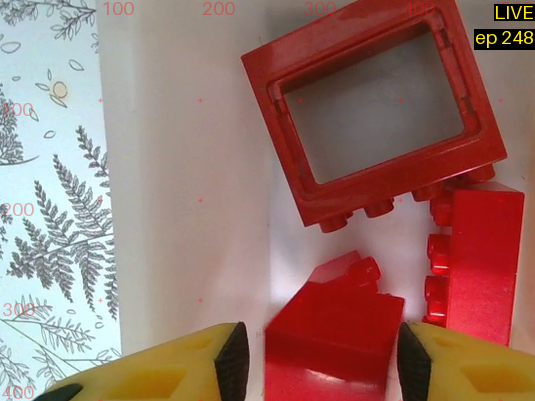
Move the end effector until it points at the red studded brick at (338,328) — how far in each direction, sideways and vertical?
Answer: right: 0.004 m, then up: 0.002 m
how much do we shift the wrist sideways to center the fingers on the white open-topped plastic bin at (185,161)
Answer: left: 0.034 m
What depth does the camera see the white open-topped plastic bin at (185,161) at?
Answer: approximately 0.095 m
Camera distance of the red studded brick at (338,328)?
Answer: approximately 0.095 m
